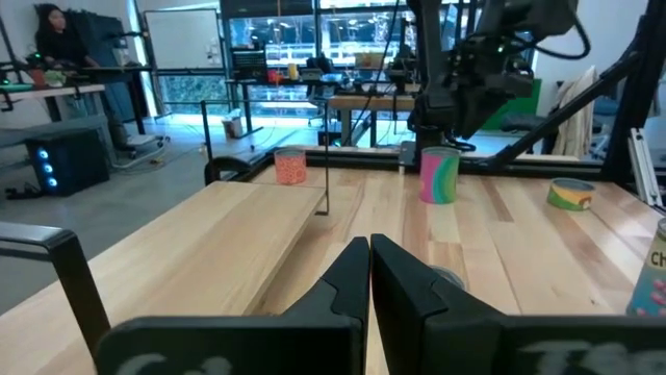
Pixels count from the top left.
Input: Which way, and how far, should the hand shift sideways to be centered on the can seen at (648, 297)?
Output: The lateral shift required before the jaws line up with the can seen at (648, 297) is 0.276 meters to the right.
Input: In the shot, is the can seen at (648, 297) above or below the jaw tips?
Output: The can seen at (648, 297) appears below the jaw tips in the shot.
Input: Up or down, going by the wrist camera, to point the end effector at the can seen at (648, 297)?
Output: In the wrist camera frame, the gripper points at the can seen at (648, 297) by going down.
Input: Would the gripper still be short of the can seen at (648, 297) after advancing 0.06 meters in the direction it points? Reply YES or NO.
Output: YES
